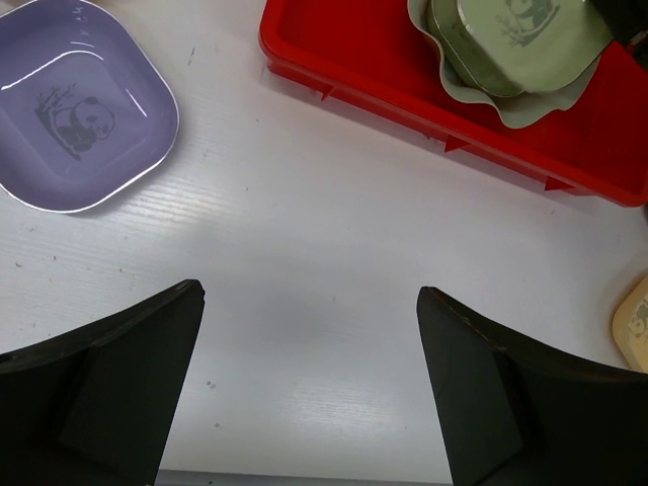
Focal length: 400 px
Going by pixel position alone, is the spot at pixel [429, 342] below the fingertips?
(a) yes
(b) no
a
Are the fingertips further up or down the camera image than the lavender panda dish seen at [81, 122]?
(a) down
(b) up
a
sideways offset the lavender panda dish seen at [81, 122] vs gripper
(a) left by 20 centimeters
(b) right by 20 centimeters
a
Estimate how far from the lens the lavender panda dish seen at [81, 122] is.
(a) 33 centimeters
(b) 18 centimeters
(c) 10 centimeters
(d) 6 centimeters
a
